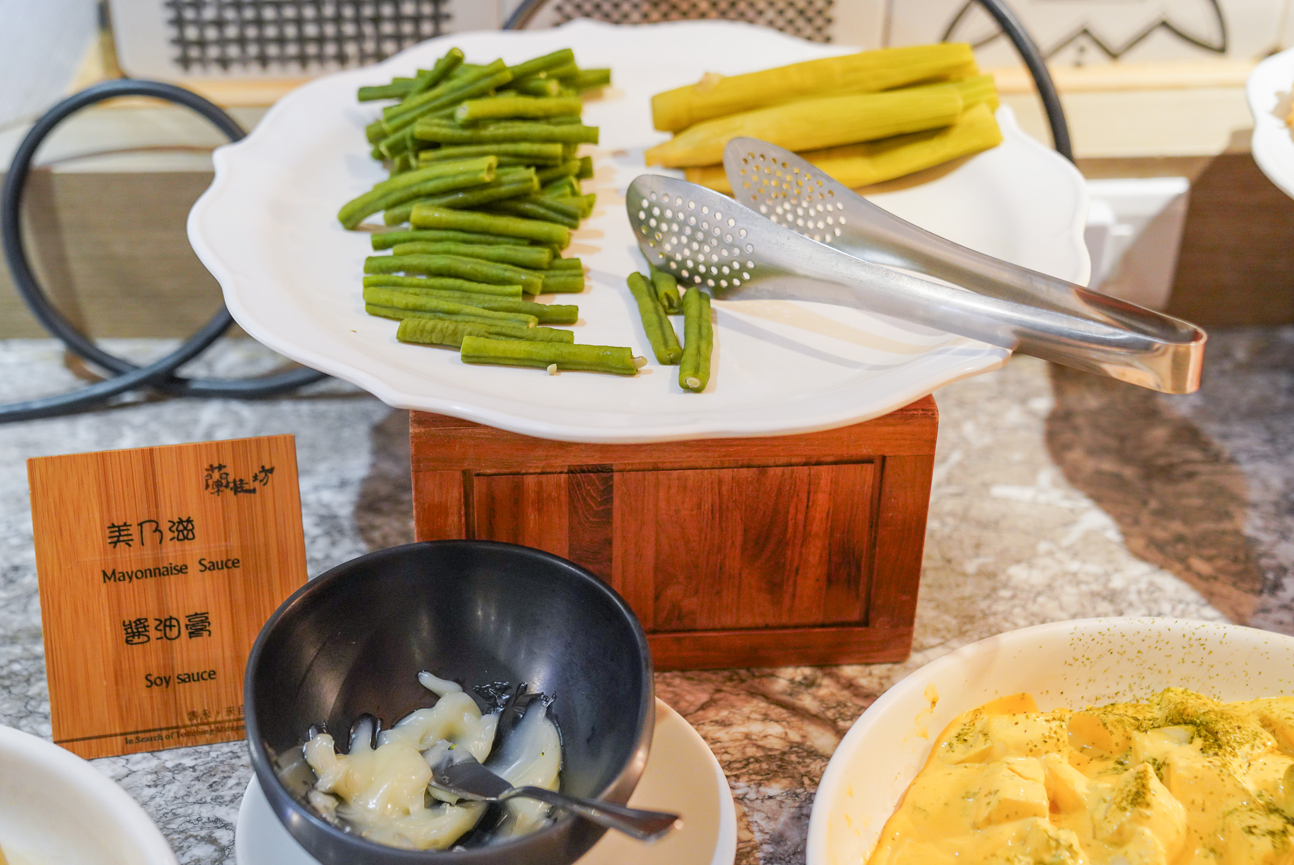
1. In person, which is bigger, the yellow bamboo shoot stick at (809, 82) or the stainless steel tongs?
The stainless steel tongs
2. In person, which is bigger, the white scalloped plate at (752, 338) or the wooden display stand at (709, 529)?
The white scalloped plate
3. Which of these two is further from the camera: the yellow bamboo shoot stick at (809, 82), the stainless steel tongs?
The yellow bamboo shoot stick
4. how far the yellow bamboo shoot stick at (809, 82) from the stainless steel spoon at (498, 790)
About 0.384 m
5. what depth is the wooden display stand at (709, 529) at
About 0.606 m
